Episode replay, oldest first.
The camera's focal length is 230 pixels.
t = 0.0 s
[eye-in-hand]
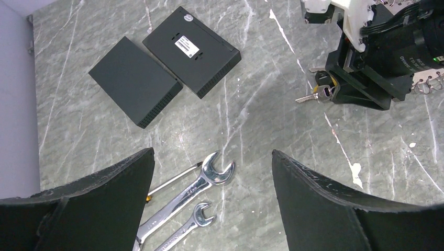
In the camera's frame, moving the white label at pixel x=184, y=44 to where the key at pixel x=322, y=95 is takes 21.8cm right, 9.7cm down and 5.5cm back.
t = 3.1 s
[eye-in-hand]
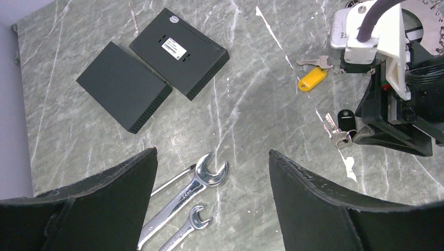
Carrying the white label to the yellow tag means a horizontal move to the right in the frame.
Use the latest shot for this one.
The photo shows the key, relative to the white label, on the right.
